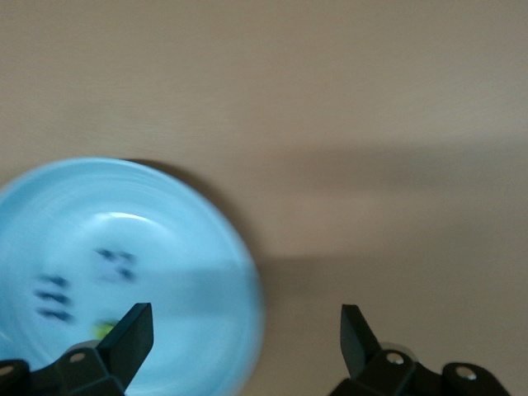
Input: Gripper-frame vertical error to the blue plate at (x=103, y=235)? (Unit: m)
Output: up 0.033
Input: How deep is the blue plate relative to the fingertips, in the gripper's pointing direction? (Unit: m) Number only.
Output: 0.064
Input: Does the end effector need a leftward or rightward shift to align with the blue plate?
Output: left
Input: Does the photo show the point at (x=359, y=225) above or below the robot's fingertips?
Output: above
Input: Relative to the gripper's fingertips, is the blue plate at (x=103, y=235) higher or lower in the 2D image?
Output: higher
